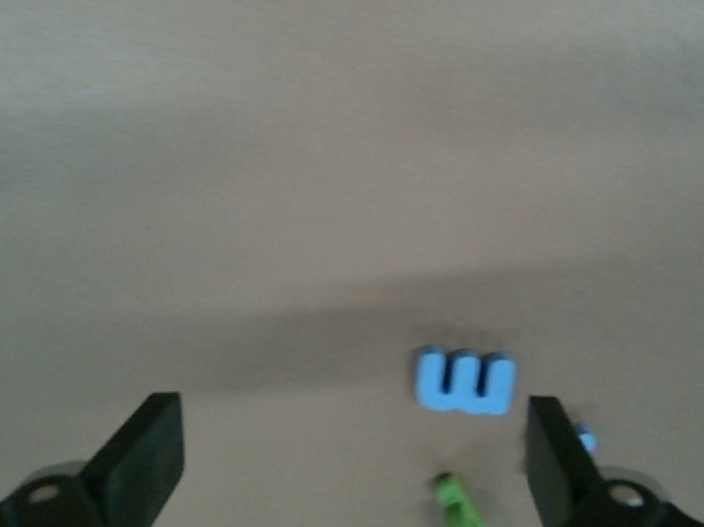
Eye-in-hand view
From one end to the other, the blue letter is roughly 0.04 m.
